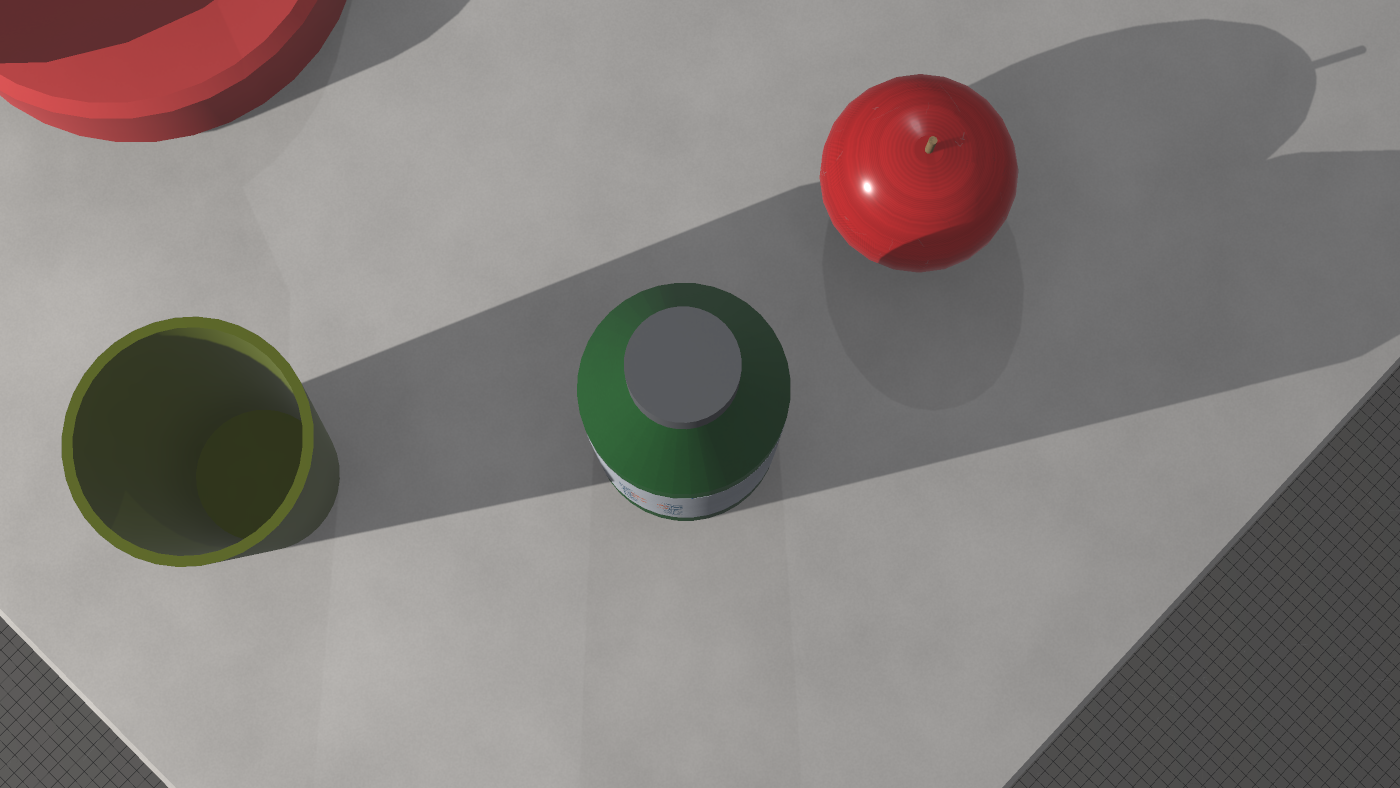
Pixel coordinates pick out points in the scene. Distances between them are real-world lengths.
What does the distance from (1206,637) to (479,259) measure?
3.297 ft

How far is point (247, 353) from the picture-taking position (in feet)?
1.81

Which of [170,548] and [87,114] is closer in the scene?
[170,548]

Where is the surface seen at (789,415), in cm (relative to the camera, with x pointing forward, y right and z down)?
(62.7, 2.9, 0.7)

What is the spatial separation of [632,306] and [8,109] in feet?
0.81

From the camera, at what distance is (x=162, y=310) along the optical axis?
631 mm

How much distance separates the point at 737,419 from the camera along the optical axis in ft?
1.69

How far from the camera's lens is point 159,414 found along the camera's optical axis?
1.903 ft

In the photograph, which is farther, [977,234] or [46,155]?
[46,155]

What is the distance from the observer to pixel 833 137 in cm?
59.9

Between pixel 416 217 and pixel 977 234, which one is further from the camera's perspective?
pixel 416 217

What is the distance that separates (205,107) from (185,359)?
0.10m

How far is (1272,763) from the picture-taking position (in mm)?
1483

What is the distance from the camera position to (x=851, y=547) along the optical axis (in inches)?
24.43

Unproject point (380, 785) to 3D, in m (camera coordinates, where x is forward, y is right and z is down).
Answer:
(0.610, -0.100, 0.122)

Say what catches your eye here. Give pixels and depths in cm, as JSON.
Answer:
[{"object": "cup", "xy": [197, 446], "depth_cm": 61.6}]

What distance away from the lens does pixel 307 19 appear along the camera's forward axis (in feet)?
2.02

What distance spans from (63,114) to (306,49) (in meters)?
0.08
